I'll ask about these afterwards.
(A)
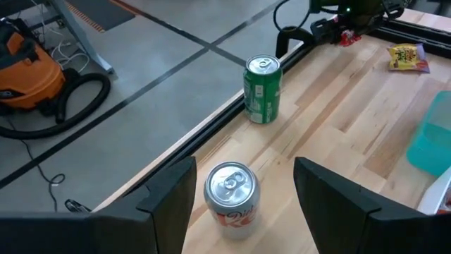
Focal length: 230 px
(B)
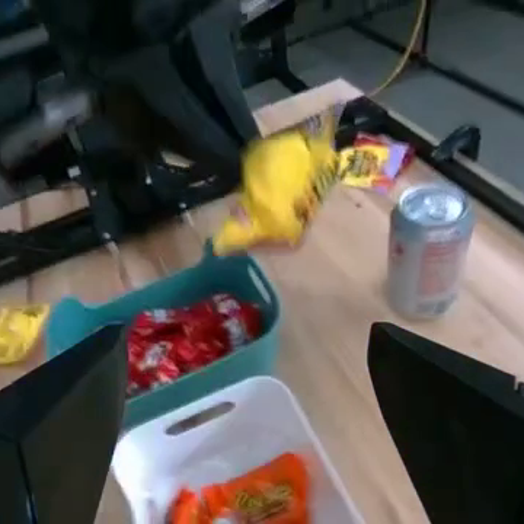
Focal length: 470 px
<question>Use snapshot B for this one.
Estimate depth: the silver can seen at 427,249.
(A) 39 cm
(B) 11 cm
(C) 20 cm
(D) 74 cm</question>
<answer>(A)</answer>
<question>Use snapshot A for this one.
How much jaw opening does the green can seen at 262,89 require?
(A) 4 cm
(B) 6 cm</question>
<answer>(B)</answer>
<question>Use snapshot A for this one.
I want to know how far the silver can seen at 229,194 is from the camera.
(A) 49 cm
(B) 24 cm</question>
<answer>(B)</answer>
